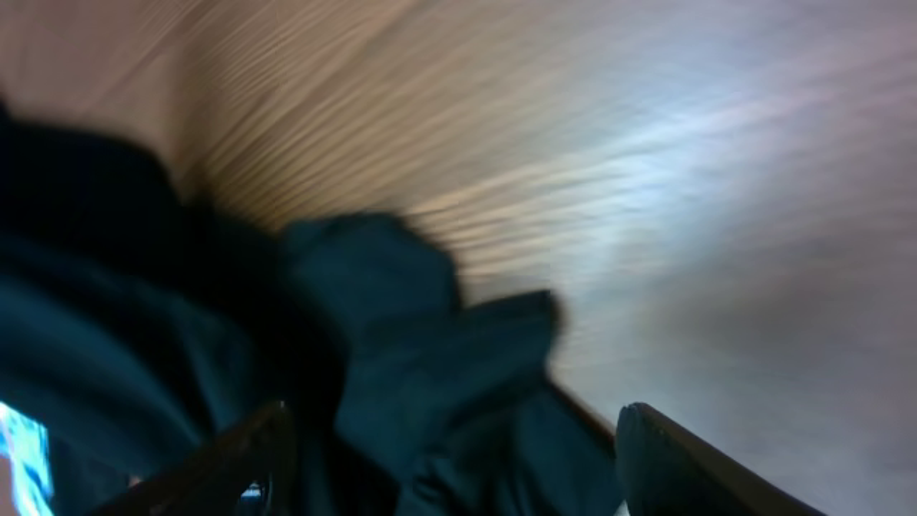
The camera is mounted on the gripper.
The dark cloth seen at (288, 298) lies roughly 27 centimeters from the fingertips.
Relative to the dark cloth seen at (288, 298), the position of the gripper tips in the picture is lower.
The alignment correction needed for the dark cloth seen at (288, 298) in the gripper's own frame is 12 centimeters to the left and 9 centimeters down.
